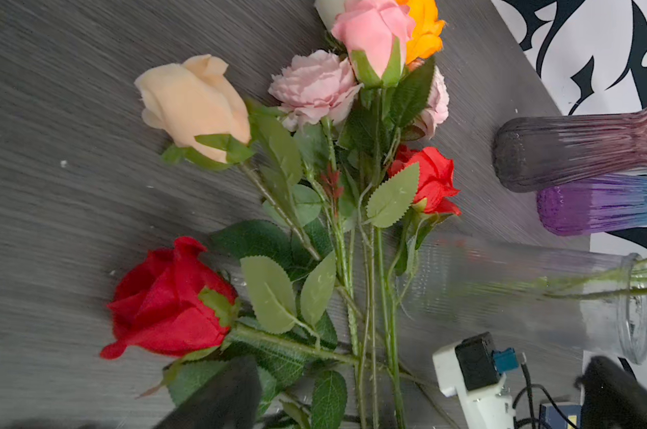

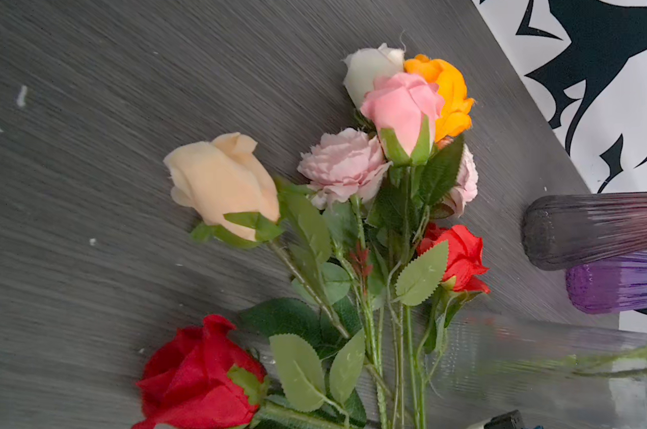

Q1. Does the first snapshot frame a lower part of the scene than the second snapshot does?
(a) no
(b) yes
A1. b

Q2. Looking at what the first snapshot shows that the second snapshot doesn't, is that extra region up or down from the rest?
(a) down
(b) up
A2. a

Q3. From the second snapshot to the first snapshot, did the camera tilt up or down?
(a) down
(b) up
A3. a

